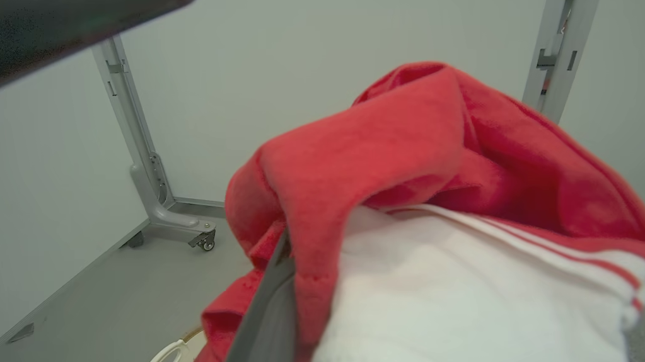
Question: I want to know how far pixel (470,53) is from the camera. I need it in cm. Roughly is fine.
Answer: 62 cm

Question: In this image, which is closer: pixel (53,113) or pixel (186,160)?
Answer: pixel (53,113)

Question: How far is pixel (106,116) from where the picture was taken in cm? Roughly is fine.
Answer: 72 cm

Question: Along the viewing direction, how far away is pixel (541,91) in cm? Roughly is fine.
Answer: 62 cm

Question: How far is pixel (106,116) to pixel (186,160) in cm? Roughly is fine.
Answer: 25 cm

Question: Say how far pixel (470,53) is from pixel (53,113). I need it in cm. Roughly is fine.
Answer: 85 cm

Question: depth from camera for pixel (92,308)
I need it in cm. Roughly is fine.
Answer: 69 cm

